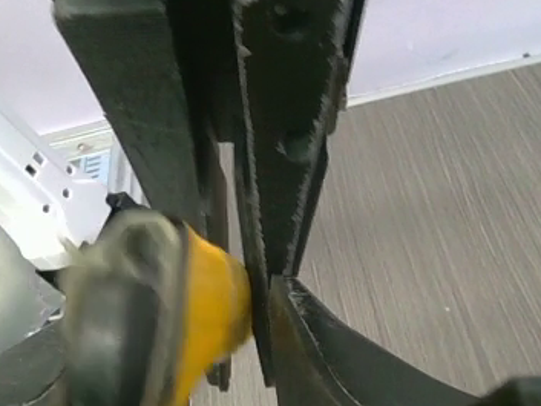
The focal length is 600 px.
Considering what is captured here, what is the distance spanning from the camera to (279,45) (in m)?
0.119

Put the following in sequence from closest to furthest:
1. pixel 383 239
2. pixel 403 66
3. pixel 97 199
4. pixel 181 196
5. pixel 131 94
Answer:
pixel 131 94, pixel 181 196, pixel 97 199, pixel 383 239, pixel 403 66

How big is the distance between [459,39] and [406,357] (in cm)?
40.9

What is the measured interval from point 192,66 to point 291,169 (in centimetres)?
3.3

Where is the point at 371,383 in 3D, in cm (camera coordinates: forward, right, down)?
(7.9, 1.3, 2.4)

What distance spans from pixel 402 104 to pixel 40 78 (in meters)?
0.418

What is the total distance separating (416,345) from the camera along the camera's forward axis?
0.478 meters

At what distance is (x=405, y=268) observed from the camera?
0.527 meters

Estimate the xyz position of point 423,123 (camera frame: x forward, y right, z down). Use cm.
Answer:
(63.9, 15.7, -8.2)

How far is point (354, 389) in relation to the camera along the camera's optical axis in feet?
0.250

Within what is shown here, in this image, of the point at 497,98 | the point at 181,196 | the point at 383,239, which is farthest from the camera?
the point at 497,98

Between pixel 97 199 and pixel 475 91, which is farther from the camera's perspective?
pixel 475 91

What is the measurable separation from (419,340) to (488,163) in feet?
0.659

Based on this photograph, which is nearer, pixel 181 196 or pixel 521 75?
pixel 181 196

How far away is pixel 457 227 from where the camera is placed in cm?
54.6

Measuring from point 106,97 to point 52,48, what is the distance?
1.965 ft

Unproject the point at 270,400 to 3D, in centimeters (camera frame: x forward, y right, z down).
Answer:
(46.9, 0.0, 15.5)

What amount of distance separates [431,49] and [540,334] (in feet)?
1.243

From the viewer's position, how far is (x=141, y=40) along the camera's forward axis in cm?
11.5

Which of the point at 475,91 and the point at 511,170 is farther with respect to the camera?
the point at 475,91

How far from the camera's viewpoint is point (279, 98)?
0.425ft

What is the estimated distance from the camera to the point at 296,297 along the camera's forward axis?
0.122 m

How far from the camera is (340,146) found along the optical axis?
641mm
